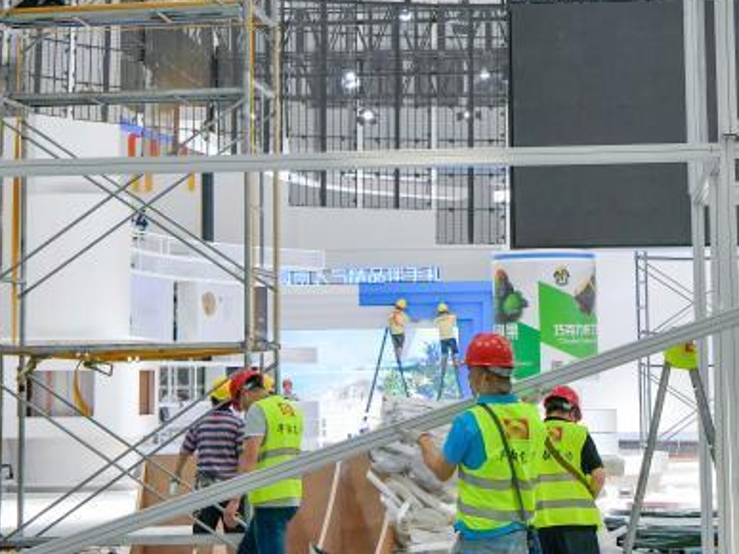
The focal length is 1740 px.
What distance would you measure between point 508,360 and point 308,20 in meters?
36.6

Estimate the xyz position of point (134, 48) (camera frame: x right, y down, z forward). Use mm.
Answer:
(-2318, -2251, 17061)

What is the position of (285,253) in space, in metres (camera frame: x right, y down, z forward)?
(-1.66, -0.48, 34.43)

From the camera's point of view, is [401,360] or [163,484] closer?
[163,484]

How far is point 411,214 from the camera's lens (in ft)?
124

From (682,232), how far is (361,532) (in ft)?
23.7

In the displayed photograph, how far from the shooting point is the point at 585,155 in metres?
9.13

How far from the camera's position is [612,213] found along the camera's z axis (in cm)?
2177

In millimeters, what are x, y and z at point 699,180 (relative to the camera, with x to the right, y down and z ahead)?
(2110, -616, 11053)

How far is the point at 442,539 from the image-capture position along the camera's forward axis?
17.2 meters

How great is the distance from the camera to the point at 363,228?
1460 inches

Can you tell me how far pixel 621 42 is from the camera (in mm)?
21729

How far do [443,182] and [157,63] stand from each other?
3490 centimetres

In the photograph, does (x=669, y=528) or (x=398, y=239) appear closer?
(x=669, y=528)

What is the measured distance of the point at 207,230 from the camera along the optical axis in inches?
1202

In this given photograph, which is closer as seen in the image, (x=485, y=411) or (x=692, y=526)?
(x=485, y=411)

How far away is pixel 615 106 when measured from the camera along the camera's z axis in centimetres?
2173

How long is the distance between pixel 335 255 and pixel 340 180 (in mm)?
13111

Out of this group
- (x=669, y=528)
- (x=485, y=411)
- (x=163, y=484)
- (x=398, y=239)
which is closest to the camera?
(x=485, y=411)

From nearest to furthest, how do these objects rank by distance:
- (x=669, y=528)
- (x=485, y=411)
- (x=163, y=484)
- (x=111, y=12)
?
(x=485, y=411) < (x=111, y=12) < (x=669, y=528) < (x=163, y=484)

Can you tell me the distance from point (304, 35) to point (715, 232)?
36974mm

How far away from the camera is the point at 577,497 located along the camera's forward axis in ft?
34.2

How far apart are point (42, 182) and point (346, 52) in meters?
20.6
